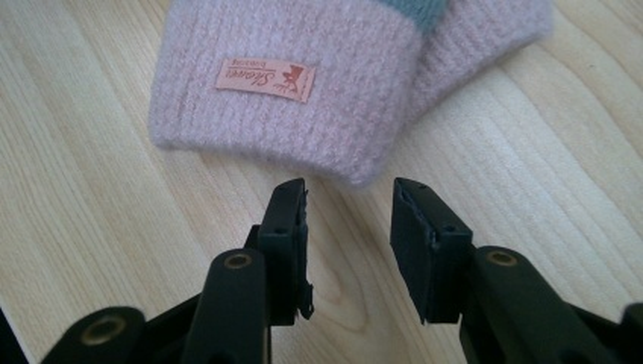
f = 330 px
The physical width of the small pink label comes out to 0.010 m.
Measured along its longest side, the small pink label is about 0.028 m.
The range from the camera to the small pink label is 0.096 m.
